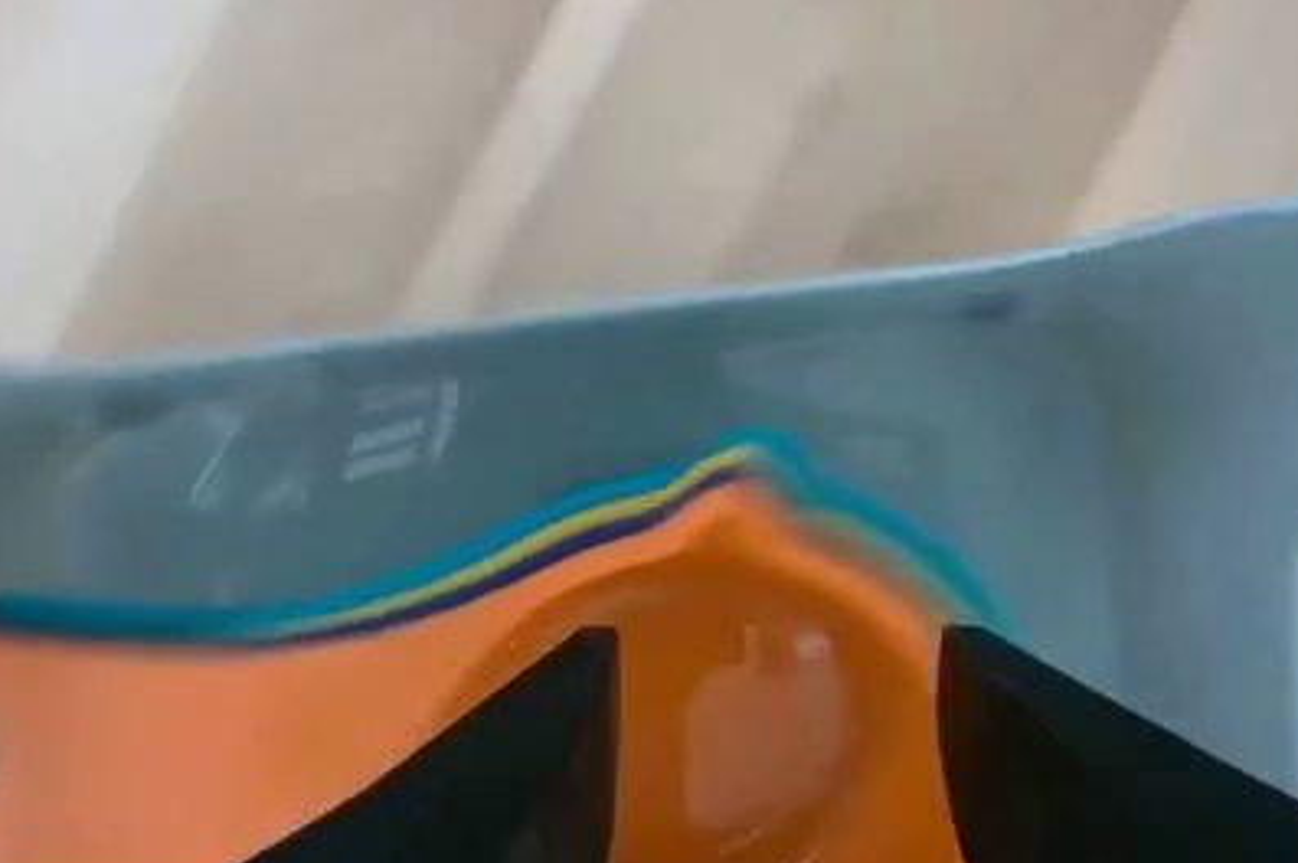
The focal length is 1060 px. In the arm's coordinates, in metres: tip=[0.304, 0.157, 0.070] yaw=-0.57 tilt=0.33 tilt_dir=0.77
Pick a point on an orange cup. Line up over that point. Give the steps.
Orange cup: pixel (89, 760)
Where the gripper would land: (702, 579)
Gap right in the image: about -0.078 m
Gap up in the image: about -0.014 m
Image right, in the arm's axes = (cos(yaw), sin(yaw)) = (cos(-0.57), sin(-0.57)) = (0.842, -0.540)
Image up, in the arm's axes = (-sin(yaw), cos(yaw)) = (0.540, 0.842)
Move = gap right * image right + gap up * image up = -0.078 * (0.842, -0.540) + (-0.014) * (0.540, 0.842) = (-0.073, 0.030) m
Goal = tip + move = (0.304, 0.157) + (-0.073, 0.030) = (0.231, 0.187) m
Length of the move = sqrt((-0.073)^2 + 0.030^2) = 0.079 m
Lined up before moving (within 0.02 m)? 0.079 >= 0.02, so no
